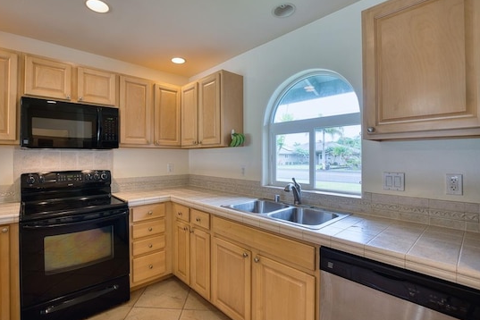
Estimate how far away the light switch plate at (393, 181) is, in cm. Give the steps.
Edges: (383, 181), (404, 181)
Actual size ≈ 13.4 cm
Size in the image = 404 - 383 = 21 px
Focal length ≈ 250 px
Distance from the camera = focal length × actual size / size in the image = 250 × 13.4 / 21 = 159.5 cm
